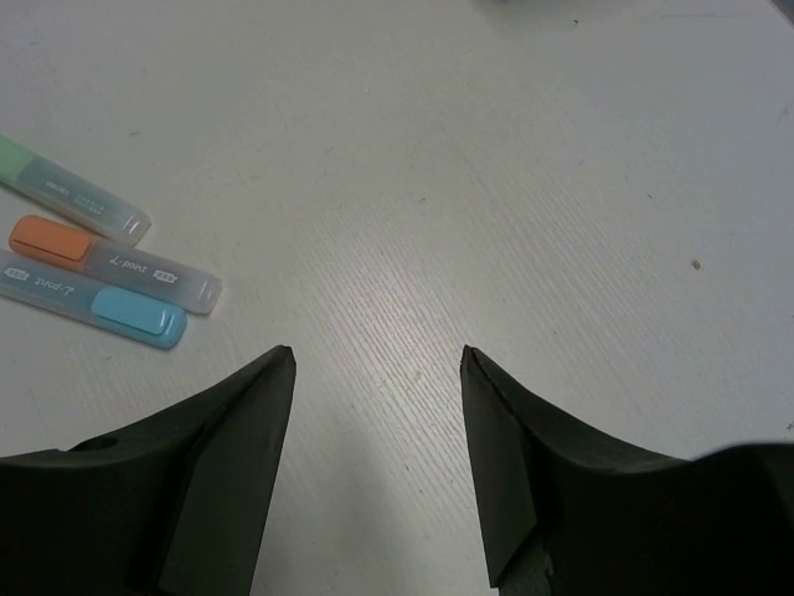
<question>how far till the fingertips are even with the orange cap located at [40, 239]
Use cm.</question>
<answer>11.3 cm</answer>
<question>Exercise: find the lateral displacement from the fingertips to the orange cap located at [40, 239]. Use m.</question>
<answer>0.191 m to the left</answer>
